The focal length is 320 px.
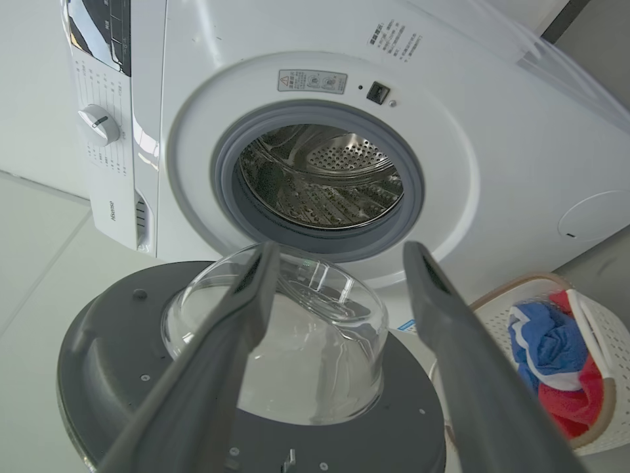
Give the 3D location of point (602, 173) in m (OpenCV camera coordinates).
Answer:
(0.384, -0.084, 0.401)

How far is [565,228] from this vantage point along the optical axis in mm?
484

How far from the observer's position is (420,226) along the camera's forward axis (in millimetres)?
545

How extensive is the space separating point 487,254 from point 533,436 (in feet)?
1.850

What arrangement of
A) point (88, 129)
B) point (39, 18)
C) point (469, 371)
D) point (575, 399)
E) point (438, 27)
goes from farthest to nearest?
point (39, 18)
point (88, 129)
point (575, 399)
point (438, 27)
point (469, 371)

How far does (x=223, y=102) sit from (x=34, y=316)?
1159 millimetres

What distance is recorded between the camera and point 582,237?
0.493 m

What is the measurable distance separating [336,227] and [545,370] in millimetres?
439

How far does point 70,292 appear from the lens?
3.906ft

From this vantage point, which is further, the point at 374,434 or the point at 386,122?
the point at 386,122

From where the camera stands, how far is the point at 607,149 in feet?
1.231

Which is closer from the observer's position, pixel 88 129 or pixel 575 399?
pixel 575 399

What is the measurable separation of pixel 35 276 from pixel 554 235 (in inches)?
61.24

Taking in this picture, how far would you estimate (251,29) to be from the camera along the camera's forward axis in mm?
332

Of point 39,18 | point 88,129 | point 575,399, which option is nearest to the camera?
point 575,399

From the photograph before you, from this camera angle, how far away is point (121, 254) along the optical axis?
52.16 inches

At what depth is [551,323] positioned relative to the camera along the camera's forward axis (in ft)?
1.446

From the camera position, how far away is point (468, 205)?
19.18 inches

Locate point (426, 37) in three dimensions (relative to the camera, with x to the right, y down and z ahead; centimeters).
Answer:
(11.0, -19.7, 31.1)

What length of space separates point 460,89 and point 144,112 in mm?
392

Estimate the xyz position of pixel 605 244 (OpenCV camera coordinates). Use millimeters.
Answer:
(501, 13, 519)

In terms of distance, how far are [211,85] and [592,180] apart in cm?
51.3
